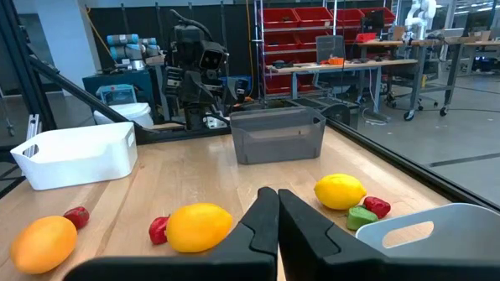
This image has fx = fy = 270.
(1) Leave the rightmost of the two items and take the other. Which one gets taken, the red berry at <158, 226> or the orange-yellow fruit at <43, 247>?
A) the orange-yellow fruit B) the red berry
Solution: A)
(2) Which sideways nudge to the orange-yellow fruit at <43, 247> is the risky one with the red berry nearby, left or right from the camera's view?
A) right B) left
Solution: A)
